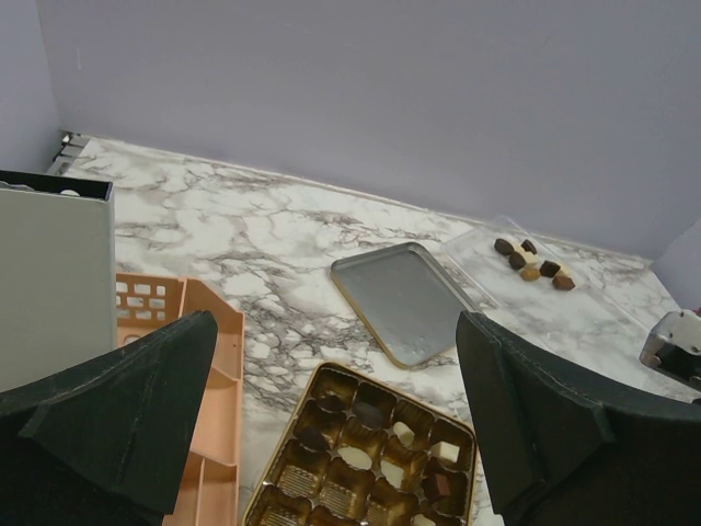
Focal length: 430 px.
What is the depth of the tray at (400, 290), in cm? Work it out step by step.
True size ~ 18.6 cm
Edge pixels: (373, 251), (445, 350)
Size in the image = sqrt((445 - 373)**2 + (350 - 251)**2) = 122 px
Distance = focal length * true size / size in the image = 430 * 18.6 / 122 = 65.6 cm
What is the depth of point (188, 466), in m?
0.34
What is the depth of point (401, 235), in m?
0.73
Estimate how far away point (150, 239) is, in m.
0.55
